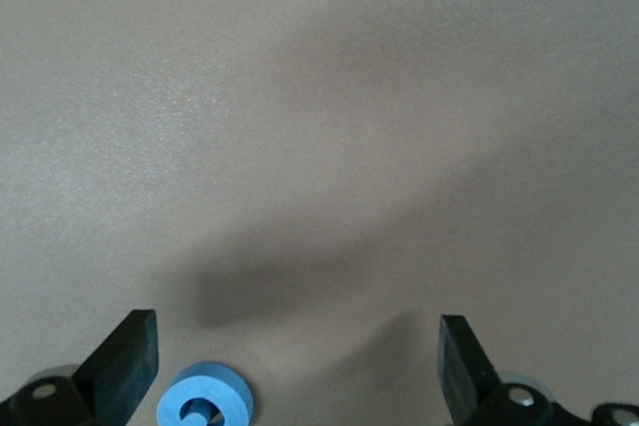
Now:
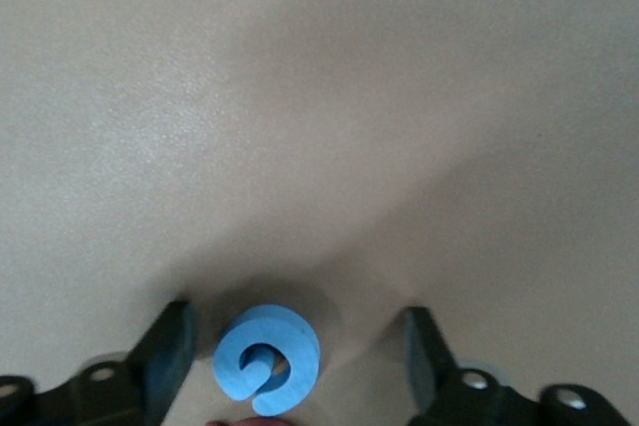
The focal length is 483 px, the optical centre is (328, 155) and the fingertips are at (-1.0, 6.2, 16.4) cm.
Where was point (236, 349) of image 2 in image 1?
[177, 402]
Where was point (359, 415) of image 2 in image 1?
out of view
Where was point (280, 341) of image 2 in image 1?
[216, 397]
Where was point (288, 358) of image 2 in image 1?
[222, 412]
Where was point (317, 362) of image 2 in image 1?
[248, 415]
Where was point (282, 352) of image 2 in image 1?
[217, 406]
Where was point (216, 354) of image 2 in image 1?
[160, 403]
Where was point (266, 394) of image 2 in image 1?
out of view
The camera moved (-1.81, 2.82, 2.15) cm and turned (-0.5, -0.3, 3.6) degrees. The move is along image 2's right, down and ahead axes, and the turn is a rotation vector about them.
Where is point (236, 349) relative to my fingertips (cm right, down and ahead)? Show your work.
Same point in image 1: (177, 402)
Lens distortion: small
Corrected for the turn = (177, 402) rotated by (0.5, 0.3, -3.6) degrees = (196, 405)
Disparity in y = 405 - 349 = 56 px
Pixels from centre = 405 - 155 = 250 px
Depth = (focal length * move down - pixels from centre * move ahead) / disparity = (483 * 2.82 - 250 * 2.15) / 56 = (1362.06 - 537.5) / 56 = 824.56 / 56 = 14.7 cm
Right of the camera = (x - centre x) * depth / focal length = (236 - 328) * 14.7 / 483 = -2.8 cm
Down from the camera = (y - centre y) * depth / focal length = (349 - 155) * 14.7 / 483 = 5.9 cm
Offset = (right, down, depth) - fingertips = (-2.8, 5.9, 14.7) - (-1.0, 6.2, 16.4) = (-1.8, -0.3, -1.7) cm
Would the fingertips close on that exact spot? yes
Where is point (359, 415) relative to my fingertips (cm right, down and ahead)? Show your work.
Same point in image 1: out of view, so can't triangulate
Estimated depth ~ 15.5 cm
Right of the camera = (x - centre x) * depth / focal length = (359 - 328) * 15.5 / 483 = 1.0 cm
Down from the camera = (y - centre y) * depth / focal length = (415 - 155) * 15.5 / 483 = 8.3 cm
Offset = (right, down, depth) - fingertips = (1.0, 8.3, 15.5) - (-1.0, 6.2, 16.4) = (2.0, 2.1, -0.9) cm
Would the fingertips close on that exact spot? no
